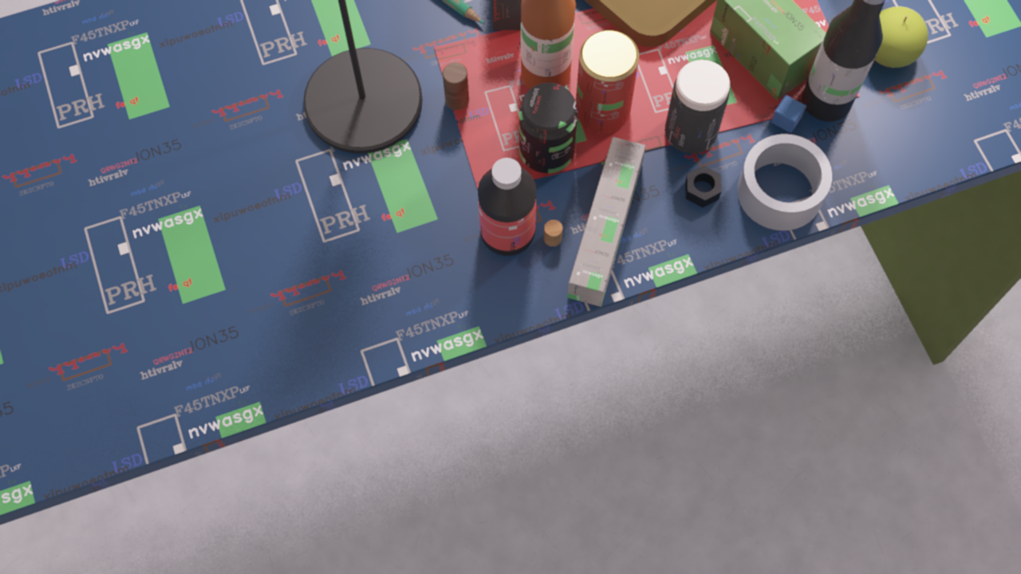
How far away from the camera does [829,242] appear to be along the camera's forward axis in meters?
2.403

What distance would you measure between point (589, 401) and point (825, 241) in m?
0.551

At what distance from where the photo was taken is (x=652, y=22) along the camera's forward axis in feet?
5.122

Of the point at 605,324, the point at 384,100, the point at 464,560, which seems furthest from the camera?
the point at 605,324

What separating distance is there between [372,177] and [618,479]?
94.3 cm

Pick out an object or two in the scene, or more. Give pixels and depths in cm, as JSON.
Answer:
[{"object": "can", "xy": [606, 80], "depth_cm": 139.6}, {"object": "bottle", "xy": [506, 208], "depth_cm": 134.8}]

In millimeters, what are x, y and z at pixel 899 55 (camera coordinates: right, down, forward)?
(455, -271, 1494)

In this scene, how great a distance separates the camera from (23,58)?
155.2 cm

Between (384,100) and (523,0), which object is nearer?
(523,0)

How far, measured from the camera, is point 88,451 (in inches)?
53.66

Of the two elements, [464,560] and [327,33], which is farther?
[464,560]

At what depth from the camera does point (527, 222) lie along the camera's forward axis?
1.389 m

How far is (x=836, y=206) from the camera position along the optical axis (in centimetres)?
147.0

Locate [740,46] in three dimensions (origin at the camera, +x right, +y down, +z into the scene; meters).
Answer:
(0.273, -0.285, 1.517)

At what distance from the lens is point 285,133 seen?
1.510 meters

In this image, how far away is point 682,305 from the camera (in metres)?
2.355

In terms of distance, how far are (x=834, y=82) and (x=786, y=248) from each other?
0.194 m

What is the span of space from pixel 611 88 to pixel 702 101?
0.101 meters
